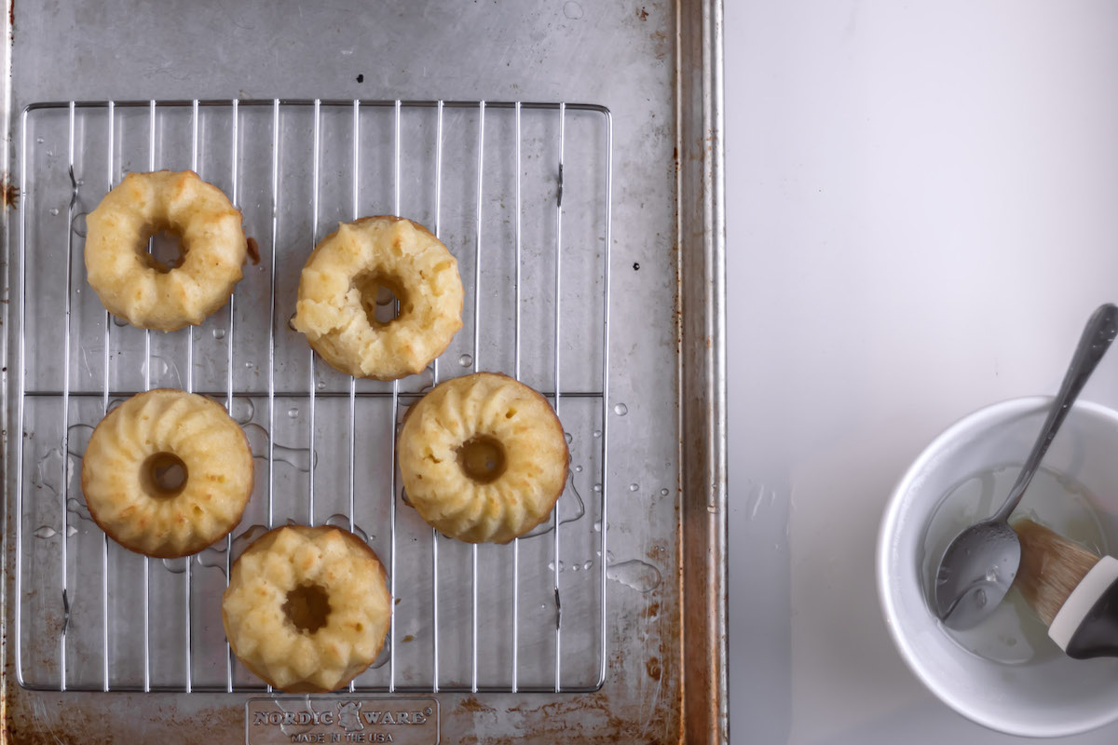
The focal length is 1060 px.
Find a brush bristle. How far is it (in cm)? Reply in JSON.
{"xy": [1049, 567], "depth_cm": 45.7}
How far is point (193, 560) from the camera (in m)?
0.490
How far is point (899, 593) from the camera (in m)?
0.457
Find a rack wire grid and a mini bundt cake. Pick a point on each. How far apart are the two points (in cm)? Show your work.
Rack wire grid: at (298, 399), depth ≈ 49.6 cm
Mini bundt cake: at (483, 458), depth ≈ 49.7 cm
Difference across the image ≈ 9.0 cm
Depth difference = 49.7 − 49.6 = 0.1 cm
Straight-line distance = √(difference across the image² + depth difference²) = √(9.0² + 0.1²) = 9.0 cm
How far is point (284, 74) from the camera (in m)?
0.500
